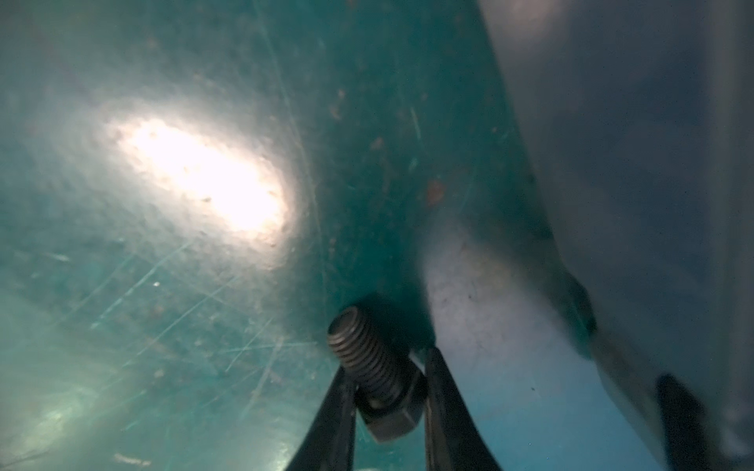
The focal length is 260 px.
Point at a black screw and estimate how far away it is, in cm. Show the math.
Location: (370, 364)
Opposite edges: (337, 316), (397, 400)
Size in pixels = √((397 - 337)² + (400 - 316)²) = 103 px
Physical size ≈ 3.0 cm
Distance from the camera = focal length · physical size / size in pixels = 260 · 3.0 / 103 = 7.6 cm
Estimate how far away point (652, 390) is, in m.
0.076
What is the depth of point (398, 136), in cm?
6.0
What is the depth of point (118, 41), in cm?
5.0
